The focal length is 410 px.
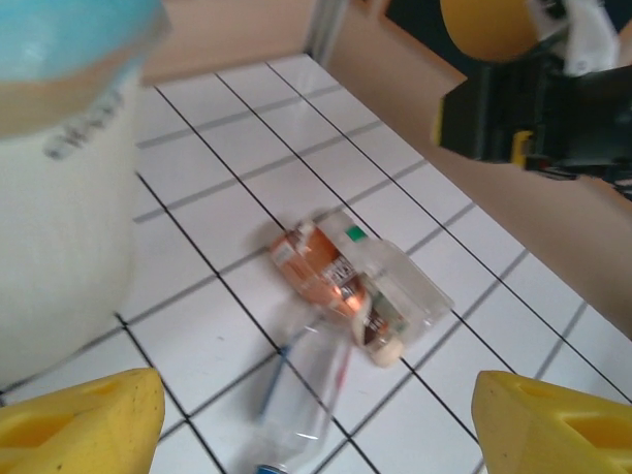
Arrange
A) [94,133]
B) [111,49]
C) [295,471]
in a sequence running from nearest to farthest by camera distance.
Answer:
1. [111,49]
2. [94,133]
3. [295,471]

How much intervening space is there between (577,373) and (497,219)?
0.268 meters

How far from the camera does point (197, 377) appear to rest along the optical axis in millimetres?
353

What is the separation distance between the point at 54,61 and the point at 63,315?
198mm

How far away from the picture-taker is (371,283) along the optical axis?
409 mm

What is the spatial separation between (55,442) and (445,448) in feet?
1.289

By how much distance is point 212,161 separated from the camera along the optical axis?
20.19 inches

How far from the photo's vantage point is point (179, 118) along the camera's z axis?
21.34 inches

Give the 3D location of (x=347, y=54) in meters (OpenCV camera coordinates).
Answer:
(0.058, -0.337, 0.753)

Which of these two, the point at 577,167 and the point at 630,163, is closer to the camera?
the point at 630,163

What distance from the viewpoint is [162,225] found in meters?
0.435

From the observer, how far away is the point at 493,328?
48.2 centimetres

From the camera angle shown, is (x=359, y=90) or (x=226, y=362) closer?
(x=226, y=362)

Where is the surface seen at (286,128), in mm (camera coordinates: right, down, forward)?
(-43, -157, 594)

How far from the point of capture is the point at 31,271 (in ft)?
0.714

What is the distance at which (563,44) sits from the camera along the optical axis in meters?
0.267

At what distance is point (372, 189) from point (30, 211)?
1.444ft

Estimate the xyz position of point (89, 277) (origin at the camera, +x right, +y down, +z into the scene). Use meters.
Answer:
(-0.154, 0.027, 0.274)

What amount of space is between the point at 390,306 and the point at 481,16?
0.446 metres

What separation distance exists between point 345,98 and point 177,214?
0.375 m

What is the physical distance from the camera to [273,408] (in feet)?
1.166

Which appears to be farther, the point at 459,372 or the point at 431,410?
the point at 459,372

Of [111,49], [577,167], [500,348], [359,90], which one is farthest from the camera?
[359,90]
